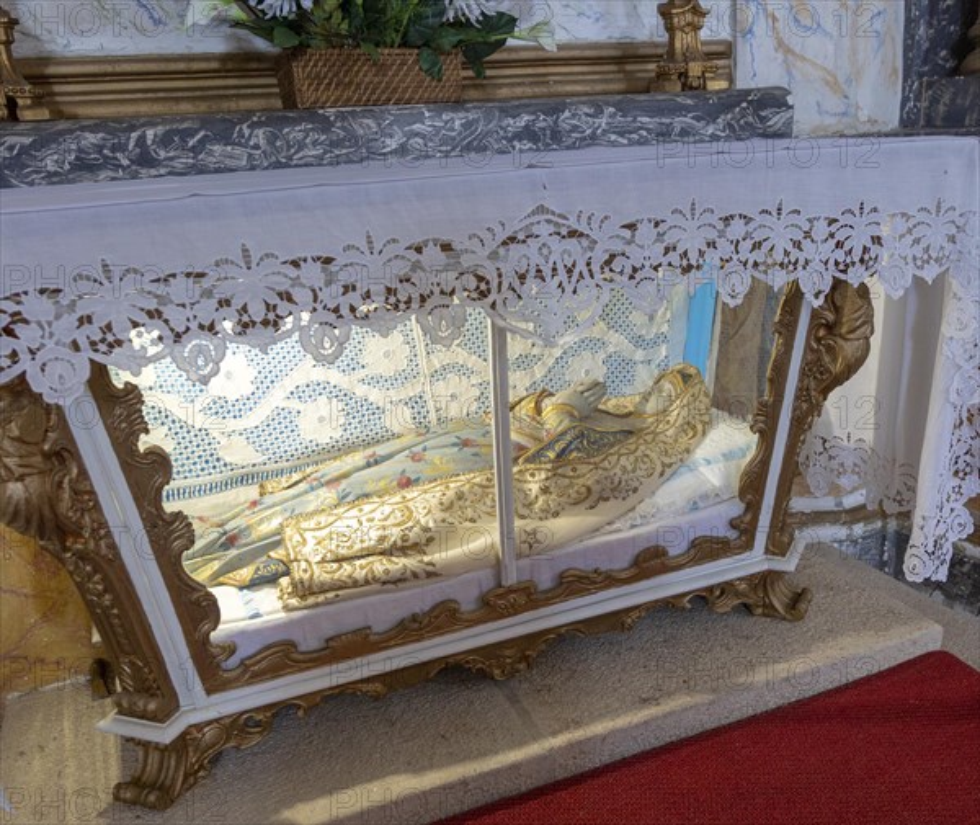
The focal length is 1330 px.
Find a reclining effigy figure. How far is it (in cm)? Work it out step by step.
Location: (454, 492)
Opposite edges: (190, 570), (704, 419)
Apparent size = √((704 − 190)² + (570 − 419)²) = 536 px
Real size ≈ 107.2 cm
Depth = focal length × real size / apparent size = 1330 × 107.2 / 536 = 266.0 cm
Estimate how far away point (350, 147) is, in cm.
249.3
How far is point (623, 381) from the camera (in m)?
2.680
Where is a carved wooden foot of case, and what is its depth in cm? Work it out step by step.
Location: (188, 758)
Opposite edges: (116, 799), (273, 708)
Apparent size = √((273 − 116)² + (799 − 708)²) = 181 px
Real size ≈ 35.4 cm
Depth = focal length × real size / apparent size = 1330 × 35.4 / 181 = 260.1 cm
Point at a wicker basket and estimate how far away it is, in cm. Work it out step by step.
Location: (363, 79)
Opposite edges: (278, 77), (461, 80)
Apparent size = √((461 − 278)² + (80 − 77)²) = 183 px
Real size ≈ 35.4 cm
Depth = focal length × real size / apparent size = 1330 × 35.4 / 183 = 257.3 cm
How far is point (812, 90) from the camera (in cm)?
343.6
